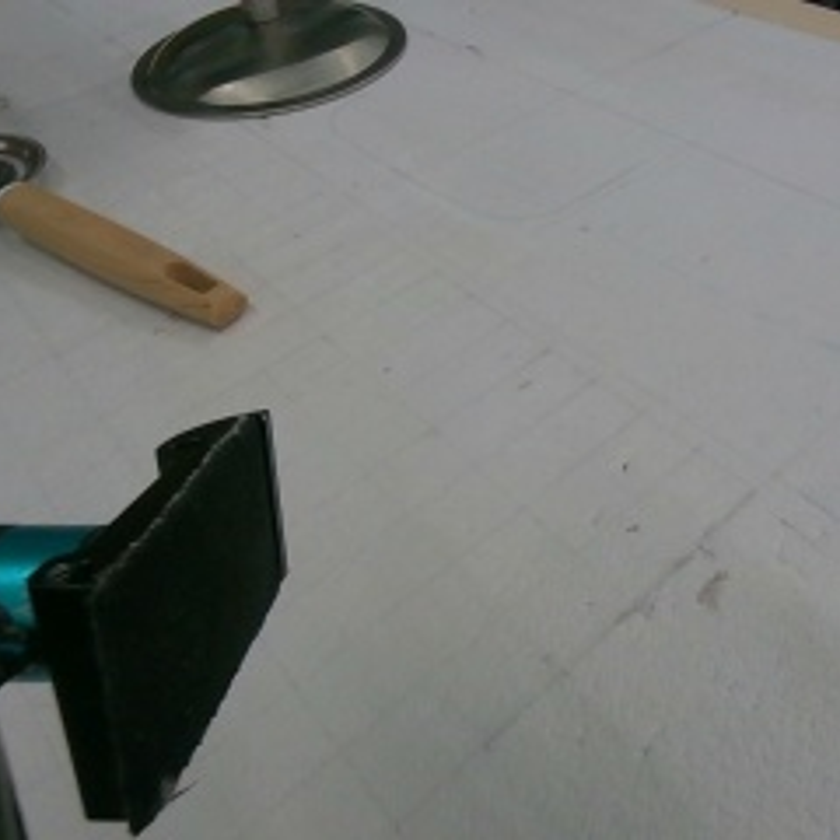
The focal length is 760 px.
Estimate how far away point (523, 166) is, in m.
0.321
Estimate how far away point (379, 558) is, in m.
0.193
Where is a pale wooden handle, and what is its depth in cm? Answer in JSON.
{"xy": [78, 236], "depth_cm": 27.5}
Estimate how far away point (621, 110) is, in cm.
34.9
